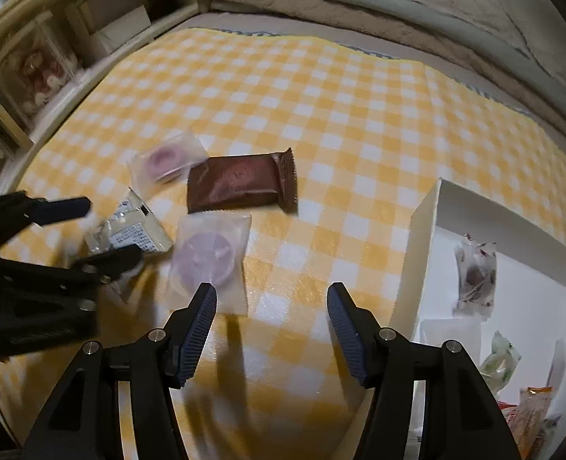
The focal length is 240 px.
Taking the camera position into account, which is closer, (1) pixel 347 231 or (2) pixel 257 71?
(1) pixel 347 231

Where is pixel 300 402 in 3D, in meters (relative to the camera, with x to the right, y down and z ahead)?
(0.013, 0.110, 0.123)

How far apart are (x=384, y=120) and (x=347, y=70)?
107mm

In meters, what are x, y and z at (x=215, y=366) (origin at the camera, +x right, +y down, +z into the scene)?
(-0.043, 0.089, 0.133)

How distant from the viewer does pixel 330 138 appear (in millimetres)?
214

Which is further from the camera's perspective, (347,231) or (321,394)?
(347,231)

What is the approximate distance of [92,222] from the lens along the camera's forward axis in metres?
0.171

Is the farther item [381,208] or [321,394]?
[381,208]

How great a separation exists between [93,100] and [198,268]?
325 mm

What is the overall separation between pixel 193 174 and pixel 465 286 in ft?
0.775

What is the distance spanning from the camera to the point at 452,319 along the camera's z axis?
13.4cm

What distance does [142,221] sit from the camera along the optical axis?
155 mm

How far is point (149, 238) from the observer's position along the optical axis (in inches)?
5.95

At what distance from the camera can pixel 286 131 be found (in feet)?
0.714

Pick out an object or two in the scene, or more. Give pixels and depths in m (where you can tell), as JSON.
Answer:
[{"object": "brown packet", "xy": [240, 184], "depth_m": 0.177}, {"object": "pink ring snack", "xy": [166, 161]}, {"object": "open white box", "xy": [423, 235], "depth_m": 0.130}, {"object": "purple disc", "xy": [208, 258], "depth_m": 0.161}]

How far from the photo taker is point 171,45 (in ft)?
0.927

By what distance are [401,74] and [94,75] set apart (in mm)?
550

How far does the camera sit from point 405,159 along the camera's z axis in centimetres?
19.9
